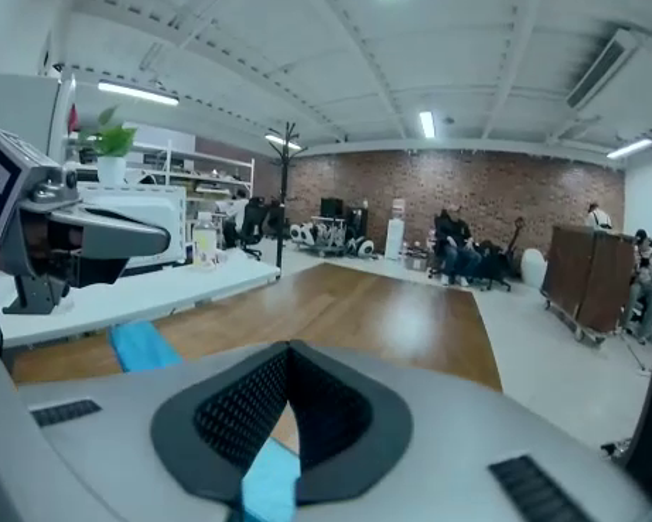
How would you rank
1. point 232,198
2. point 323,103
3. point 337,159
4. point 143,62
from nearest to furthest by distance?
point 143,62 < point 323,103 < point 232,198 < point 337,159

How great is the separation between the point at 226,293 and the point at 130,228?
41.8 cm

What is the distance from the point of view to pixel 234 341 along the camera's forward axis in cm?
35.4

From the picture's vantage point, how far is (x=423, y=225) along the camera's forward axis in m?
4.284

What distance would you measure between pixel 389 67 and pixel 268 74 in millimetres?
1631

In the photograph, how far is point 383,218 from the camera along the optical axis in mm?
4643

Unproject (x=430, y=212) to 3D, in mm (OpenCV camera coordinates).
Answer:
(2157, -928, 4179)

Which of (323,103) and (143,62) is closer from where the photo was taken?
(143,62)

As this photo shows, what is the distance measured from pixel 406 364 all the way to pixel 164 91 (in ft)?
13.950

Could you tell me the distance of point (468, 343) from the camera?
1.338 ft

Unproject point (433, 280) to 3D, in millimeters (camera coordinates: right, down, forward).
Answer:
(1655, 326, 3230)

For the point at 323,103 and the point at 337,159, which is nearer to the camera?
the point at 323,103

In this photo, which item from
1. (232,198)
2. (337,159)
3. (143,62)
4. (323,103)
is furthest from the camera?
(337,159)

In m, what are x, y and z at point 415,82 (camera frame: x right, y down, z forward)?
(1.338, -2.374, 2.306)

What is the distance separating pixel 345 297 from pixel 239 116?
452.9 centimetres

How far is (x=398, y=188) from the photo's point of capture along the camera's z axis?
4404 mm

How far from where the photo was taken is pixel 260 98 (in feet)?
9.285

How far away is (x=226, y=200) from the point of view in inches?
143.07

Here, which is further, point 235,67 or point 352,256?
point 352,256

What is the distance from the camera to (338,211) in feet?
15.812

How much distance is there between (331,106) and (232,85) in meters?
1.740

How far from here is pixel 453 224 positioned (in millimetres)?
3202

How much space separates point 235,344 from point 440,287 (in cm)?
68.3
